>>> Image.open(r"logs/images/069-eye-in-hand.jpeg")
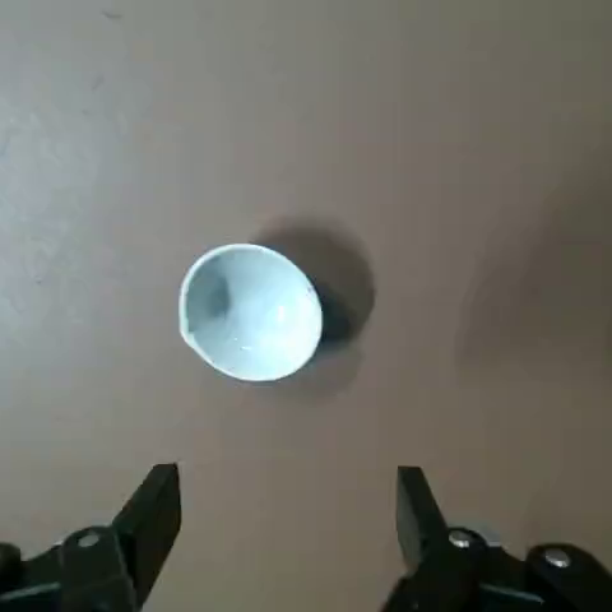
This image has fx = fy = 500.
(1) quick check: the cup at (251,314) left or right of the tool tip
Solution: left
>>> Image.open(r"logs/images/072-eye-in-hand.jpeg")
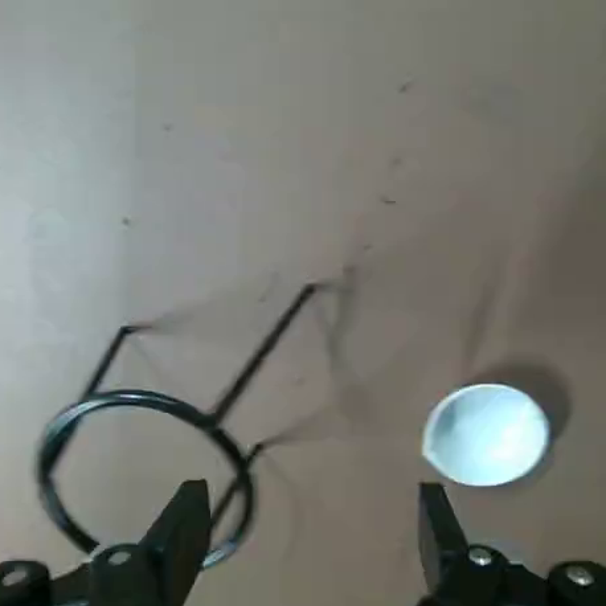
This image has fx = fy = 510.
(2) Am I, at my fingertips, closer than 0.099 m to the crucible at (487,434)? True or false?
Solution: false
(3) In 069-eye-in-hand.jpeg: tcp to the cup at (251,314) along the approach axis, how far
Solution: 0.091 m
